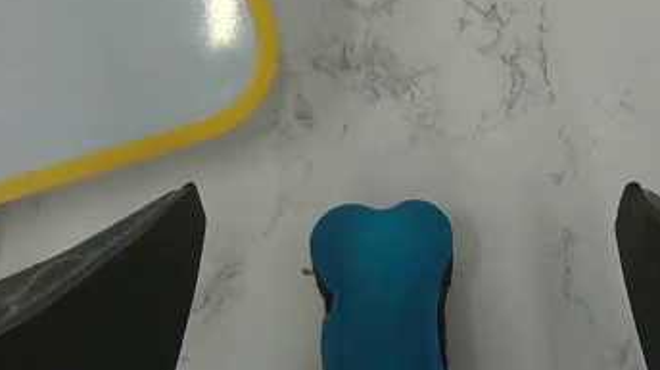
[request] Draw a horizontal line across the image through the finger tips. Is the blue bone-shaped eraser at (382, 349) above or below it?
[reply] below
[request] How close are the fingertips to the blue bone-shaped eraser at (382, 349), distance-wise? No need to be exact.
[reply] about 0.05 m
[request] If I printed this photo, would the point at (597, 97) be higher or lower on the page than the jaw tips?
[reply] higher
